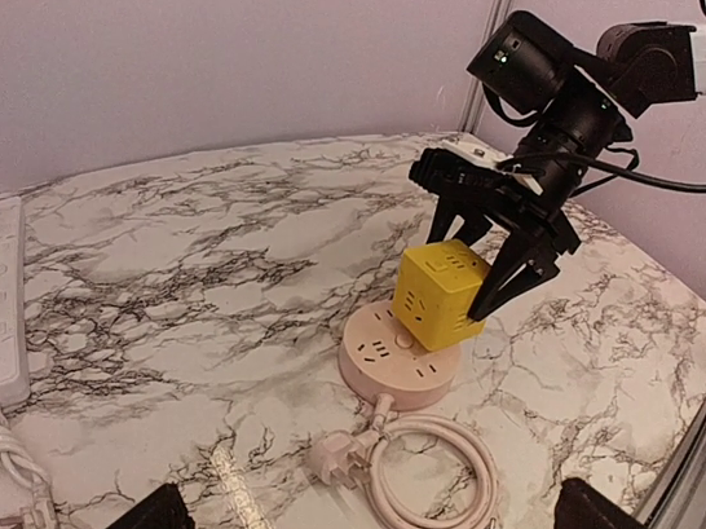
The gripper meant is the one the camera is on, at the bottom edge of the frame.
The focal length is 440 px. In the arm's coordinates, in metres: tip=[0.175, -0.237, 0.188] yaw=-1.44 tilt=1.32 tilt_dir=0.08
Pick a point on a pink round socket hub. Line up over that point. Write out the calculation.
Pink round socket hub: at (383, 360)
Spot straight below the gripper: below the image
Offset right in the image ≈ 0.041 m
Offset up in the image ≈ 0.186 m
Image right, in the arm's axes = (cos(yaw), sin(yaw)) = (cos(-1.44), sin(-1.44)) = (0.130, -0.991)
Image up, in the arm's axes = (-sin(yaw), cos(yaw)) = (0.991, 0.130)
Move = offset right × image right + offset up × image up = 0.041 × (0.130, -0.991) + 0.186 × (0.991, 0.130) = (0.190, -0.016) m
Goal = tip + move = (0.175, -0.237) + (0.190, -0.016) = (0.365, -0.253) m
Distance to move = √(0.190² + (-0.016)²) = 0.191 m
Lined up to begin with (within 0.02 m)? 0.191 ≥ 0.02, so no
